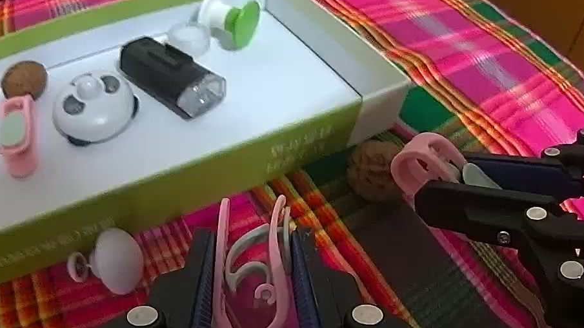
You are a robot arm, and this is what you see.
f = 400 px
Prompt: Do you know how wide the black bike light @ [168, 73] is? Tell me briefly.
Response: About 3.0 centimetres, judging by the image.

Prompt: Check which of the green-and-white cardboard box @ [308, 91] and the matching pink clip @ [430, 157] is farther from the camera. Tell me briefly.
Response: It would be the green-and-white cardboard box.

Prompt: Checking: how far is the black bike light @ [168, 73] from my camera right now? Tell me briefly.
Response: Somewhere near 21.0 centimetres.

